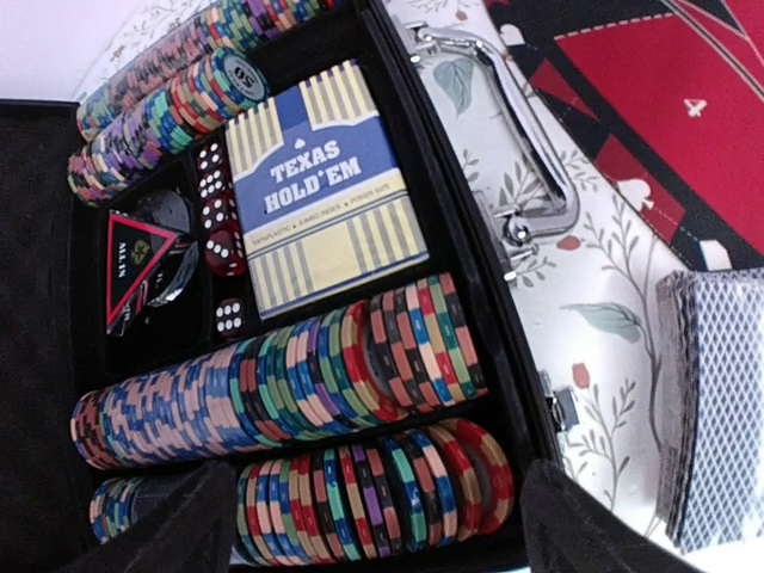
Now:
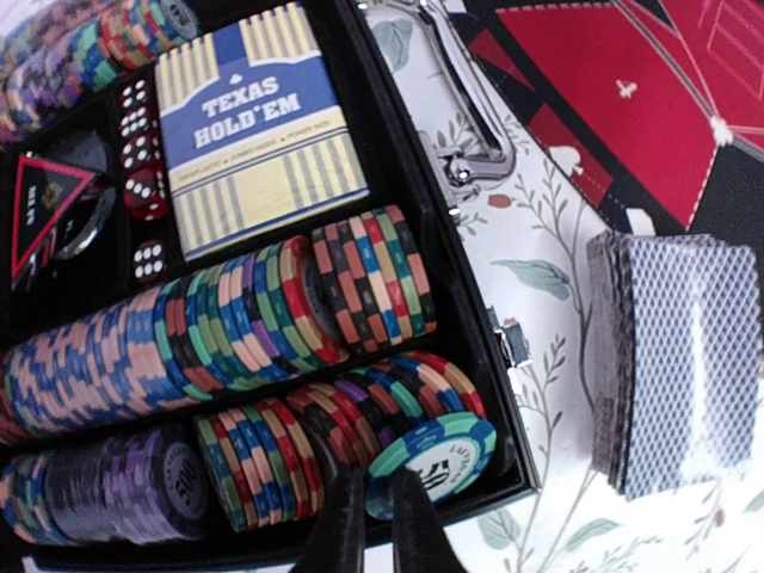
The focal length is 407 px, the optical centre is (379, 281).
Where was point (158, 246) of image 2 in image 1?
[236, 304]
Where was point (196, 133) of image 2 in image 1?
[266, 198]
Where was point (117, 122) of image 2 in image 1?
[196, 183]
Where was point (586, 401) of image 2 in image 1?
[655, 446]
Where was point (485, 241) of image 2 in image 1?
[554, 286]
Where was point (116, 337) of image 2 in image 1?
[196, 389]
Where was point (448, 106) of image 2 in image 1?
[511, 148]
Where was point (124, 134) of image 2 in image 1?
[203, 195]
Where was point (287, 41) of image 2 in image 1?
[345, 102]
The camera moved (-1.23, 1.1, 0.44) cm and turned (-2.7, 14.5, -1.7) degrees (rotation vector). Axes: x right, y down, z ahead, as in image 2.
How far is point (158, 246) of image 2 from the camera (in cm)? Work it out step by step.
Same point in image 1: (236, 304)
Lens distortion: too large to triangulate
Estimated depth ≈ 13.0 cm
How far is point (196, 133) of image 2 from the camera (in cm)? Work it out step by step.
Same point in image 1: (266, 198)
Lens distortion: too large to triangulate
Estimated depth ≈ 12.8 cm
